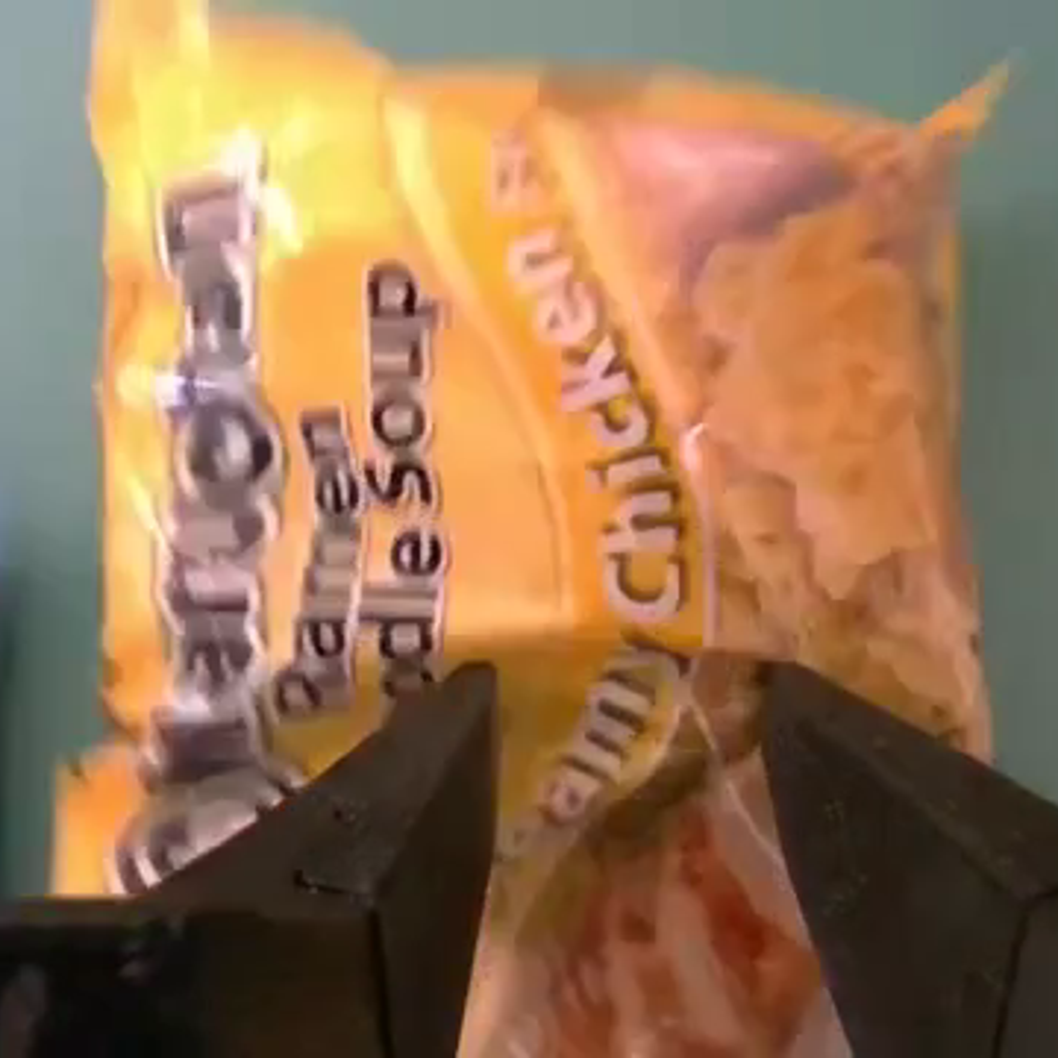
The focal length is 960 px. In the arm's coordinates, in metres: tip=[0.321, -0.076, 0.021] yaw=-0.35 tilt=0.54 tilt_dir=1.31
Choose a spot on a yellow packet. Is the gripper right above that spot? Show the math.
Yellow packet: pixel (539, 442)
Where the gripper would land: (634, 704)
Gap right in the picture ≈ -0.010 m
Gap up in the picture ≈ 0.028 m
Picture right, in the arm's axes = (cos(yaw), sin(yaw)) = (cos(-0.35), sin(-0.35)) = (0.939, -0.343)
Picture up, in the arm's axes = (-sin(yaw), cos(yaw)) = (0.343, 0.939)
Move = gap right · picture right + gap up · picture up = -0.010 · (0.939, -0.343) + 0.028 · (0.343, 0.939) = (0.000, 0.030) m
Target = tip + move = (0.321, -0.076) + (0.000, 0.030) = (0.321, -0.046) m
Length of the move = √(0.000² + 0.030²) = 0.030 m
Lined up (within 0.02 m)? 0.030 ≥ 0.02, so no
